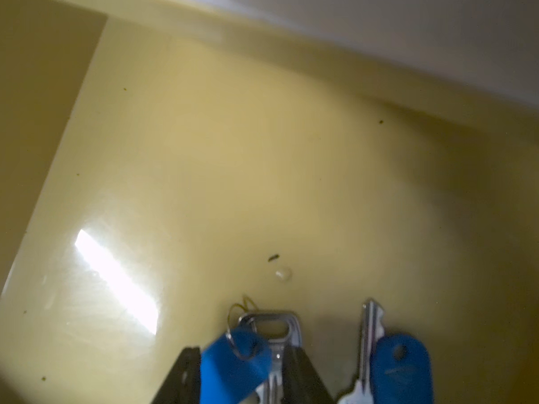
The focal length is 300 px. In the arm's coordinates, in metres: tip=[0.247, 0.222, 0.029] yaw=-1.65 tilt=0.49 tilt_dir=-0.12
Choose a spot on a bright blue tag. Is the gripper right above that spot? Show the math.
Bright blue tag: pixel (231, 368)
Spot straight below the gripper: (233, 344)
Error right in the image ≈ 0.000 m
Error up in the image ≈ -0.007 m
Image right, in the arm's axes = (cos(yaw), sin(yaw)) = (cos(-1.65), sin(-1.65)) = (-0.079, -0.997)
Image up, in the arm's axes = (-sin(yaw), cos(yaw)) = (0.997, -0.079)
Move = error right × image right + error up × image up = 0.000 × (-0.079, -0.997) + (-0.007) × (0.997, -0.079) = (-0.007, 0.001) m
Target = tip + move = (0.247, 0.222) + (-0.007, 0.001) = (0.240, 0.223) m
Length of the move = √((-0.007)² + 0.001²) = 0.007 m
Lined up (within 0.02 m)? 0.007 < 0.02, so yes
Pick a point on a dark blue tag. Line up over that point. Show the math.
Dark blue tag: pixel (404, 396)
Spot straight below the gripper: (233, 344)
Error right in the image ≈ 0.064 m
Error up in the image ≈ -0.018 m
Image right, in the arm's axes = (cos(yaw), sin(yaw)) = (cos(-1.65), sin(-1.65)) = (-0.079, -0.997)
Image up, in the arm's axes = (-sin(yaw), cos(yaw)) = (0.997, -0.079)
Move = error right × image right + error up × image up = 0.064 × (-0.079, -0.997) + (-0.018) × (0.997, -0.079) = (-0.023, -0.062) m
Target = tip + move = (0.247, 0.222) + (-0.023, -0.062) = (0.224, 0.160) m
Length of the move = √((-0.023)² + (-0.062)²) = 0.066 m
Lined up before the move (within 0.02 m)? 0.066 ≥ 0.02, so no
